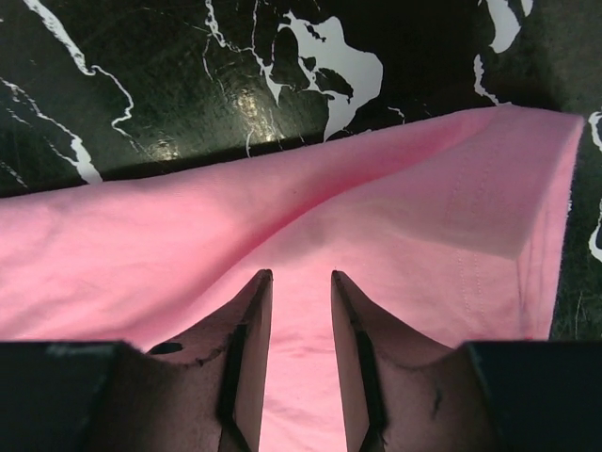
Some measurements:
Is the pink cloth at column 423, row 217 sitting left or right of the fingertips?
Right.
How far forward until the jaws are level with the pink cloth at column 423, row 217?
0.2 inches.
